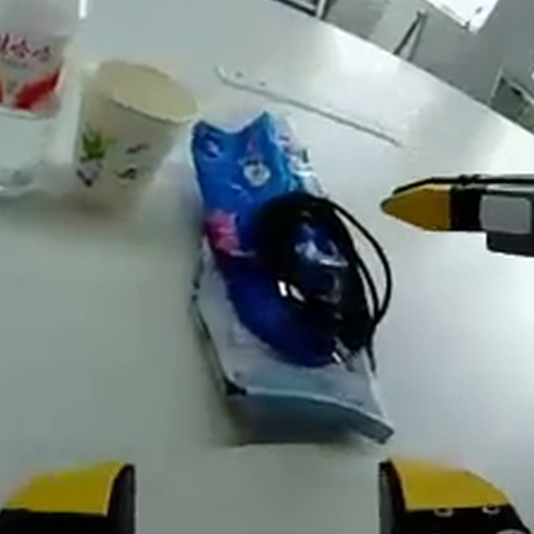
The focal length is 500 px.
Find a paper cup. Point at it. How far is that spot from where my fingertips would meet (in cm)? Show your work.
Where the fingertips would meet: at (248, 440), depth ≈ 12.4 cm
Paper cup: at (139, 108), depth ≈ 28.9 cm
Ahead = object depth - fingertip depth = 28.9 - 12.4 = 16.5 cm
Right of the fingertips ≈ -6.9 cm
Down from the fingertips ≈ -13.3 cm
Straight-line distance = √(ahead² + right² + down²) = √(16.5² + (-6.9)² + (-13.3)²) = 22.3 cm
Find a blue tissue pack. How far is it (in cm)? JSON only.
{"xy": [294, 399], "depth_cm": 23.7}
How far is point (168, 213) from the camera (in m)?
0.343
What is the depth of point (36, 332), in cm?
22.8
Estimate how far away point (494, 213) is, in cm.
26.9
